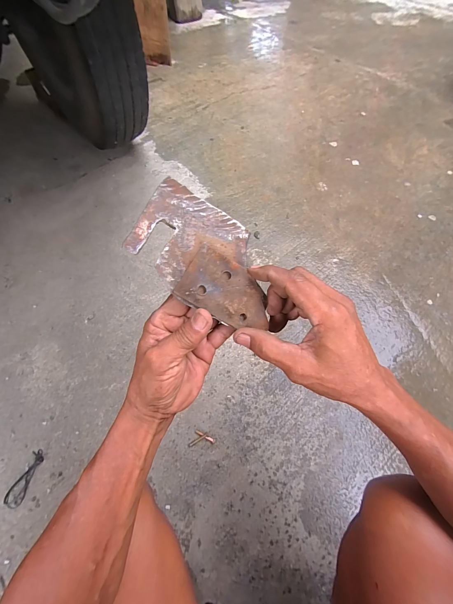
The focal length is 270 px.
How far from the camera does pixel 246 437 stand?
63.9cm

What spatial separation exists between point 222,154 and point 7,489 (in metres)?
1.369

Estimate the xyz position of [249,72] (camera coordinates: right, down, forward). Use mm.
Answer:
(154, -1518, 1761)

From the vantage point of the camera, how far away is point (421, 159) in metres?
1.202

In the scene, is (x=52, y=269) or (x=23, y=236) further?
(x=23, y=236)

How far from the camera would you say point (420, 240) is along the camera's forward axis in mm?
943

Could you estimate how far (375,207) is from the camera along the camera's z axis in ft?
3.370

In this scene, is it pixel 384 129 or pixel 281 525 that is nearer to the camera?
pixel 281 525

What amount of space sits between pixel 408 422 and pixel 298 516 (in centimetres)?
49.0

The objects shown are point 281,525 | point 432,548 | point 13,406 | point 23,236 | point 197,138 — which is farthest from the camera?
point 197,138

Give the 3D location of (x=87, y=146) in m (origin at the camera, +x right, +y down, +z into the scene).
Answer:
(-0.675, -0.755, 1.291)

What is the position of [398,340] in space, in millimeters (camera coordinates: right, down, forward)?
(486, 108, 754)

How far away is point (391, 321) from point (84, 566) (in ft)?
2.759

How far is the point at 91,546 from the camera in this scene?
23.2cm

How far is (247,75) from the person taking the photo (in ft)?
5.658

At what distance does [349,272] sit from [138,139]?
119.7cm

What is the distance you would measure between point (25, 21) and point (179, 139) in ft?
2.113

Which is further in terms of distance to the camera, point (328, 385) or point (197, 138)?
point (197, 138)

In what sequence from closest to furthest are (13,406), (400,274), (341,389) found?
(341,389), (13,406), (400,274)

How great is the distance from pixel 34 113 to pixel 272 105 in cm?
132.5

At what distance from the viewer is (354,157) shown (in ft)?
4.003

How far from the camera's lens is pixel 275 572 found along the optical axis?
20.61 inches

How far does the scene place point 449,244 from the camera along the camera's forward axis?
93.7 centimetres
